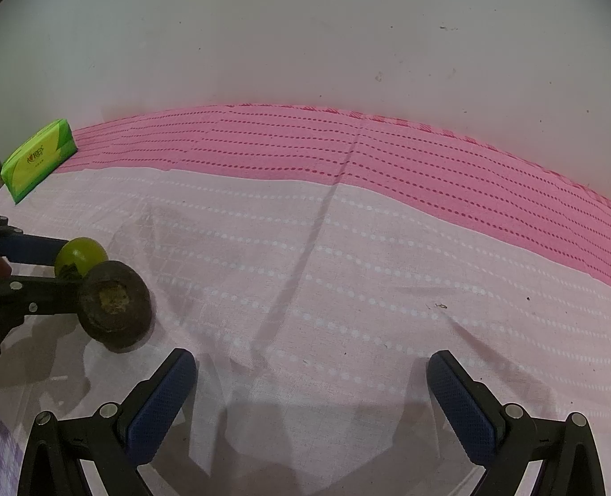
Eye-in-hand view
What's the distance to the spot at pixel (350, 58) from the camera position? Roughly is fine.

Around 0.24 m

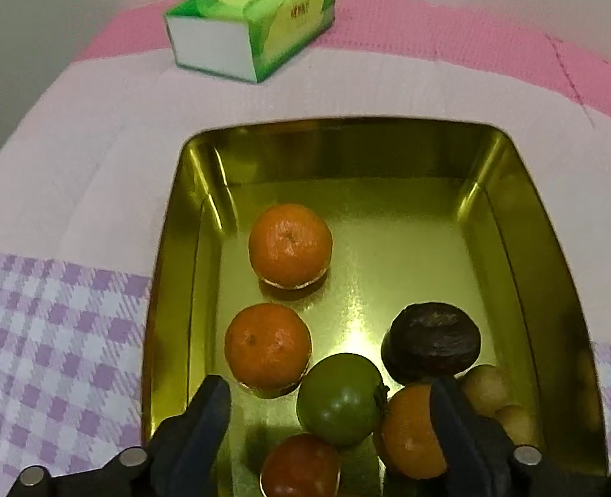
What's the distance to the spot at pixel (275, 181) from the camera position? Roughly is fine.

Around 0.22 m

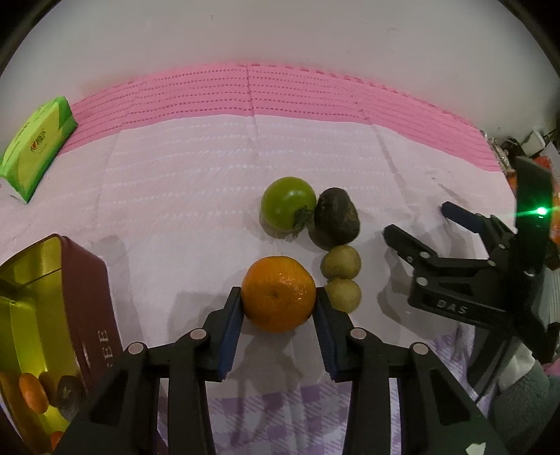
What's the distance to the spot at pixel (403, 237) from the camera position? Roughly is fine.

Around 0.15 m

